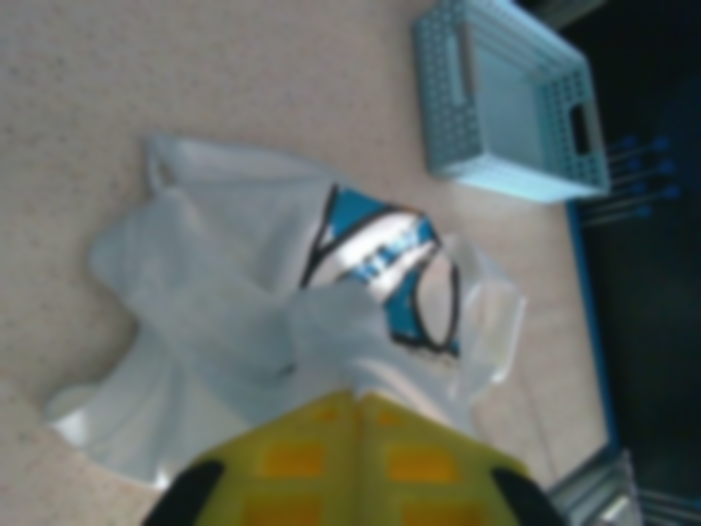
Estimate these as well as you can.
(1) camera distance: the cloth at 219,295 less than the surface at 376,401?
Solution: No.
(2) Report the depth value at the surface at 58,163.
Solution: About 10.3 inches.
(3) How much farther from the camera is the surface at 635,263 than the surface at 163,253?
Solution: About 16.2 inches.
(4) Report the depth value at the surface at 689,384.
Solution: About 23.8 inches.
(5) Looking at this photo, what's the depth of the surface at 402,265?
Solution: About 11.6 inches.
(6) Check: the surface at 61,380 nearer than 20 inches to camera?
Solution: Yes.
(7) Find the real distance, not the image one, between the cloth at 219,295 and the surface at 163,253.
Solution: About 1.7 inches.
